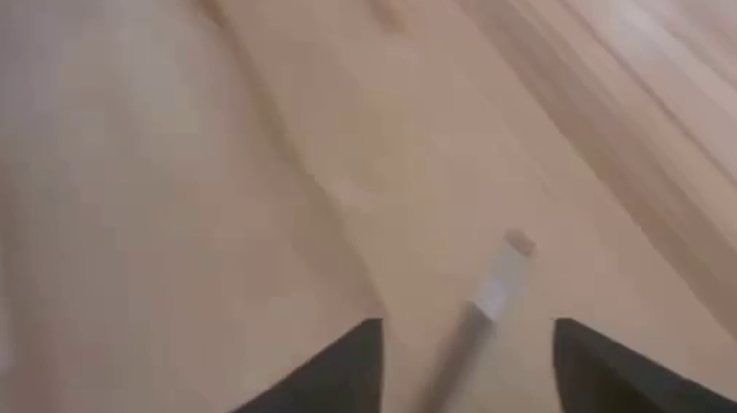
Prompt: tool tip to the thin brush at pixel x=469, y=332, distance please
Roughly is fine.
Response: 8 centimetres

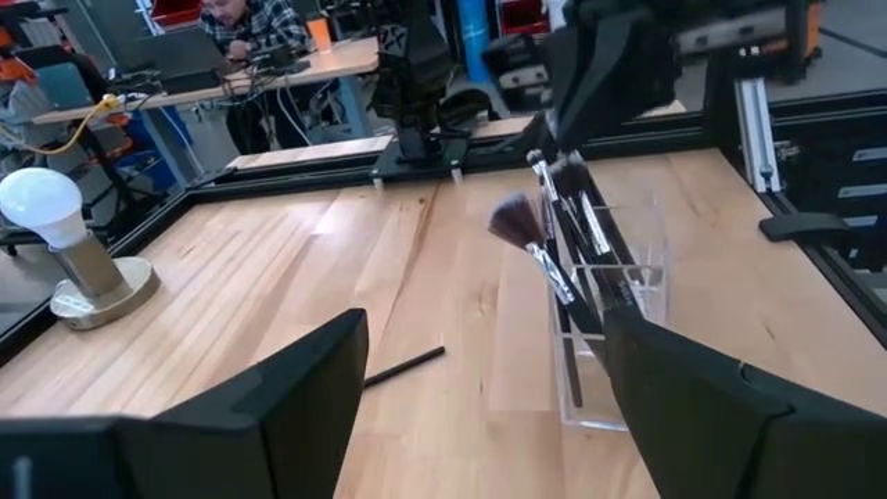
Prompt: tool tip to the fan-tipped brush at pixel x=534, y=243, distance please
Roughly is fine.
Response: 15 centimetres

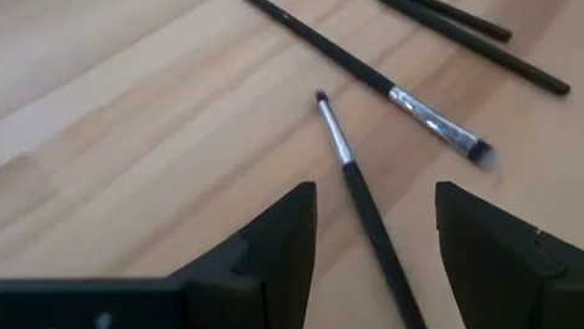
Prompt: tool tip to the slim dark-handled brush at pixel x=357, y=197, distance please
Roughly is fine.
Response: 3 centimetres

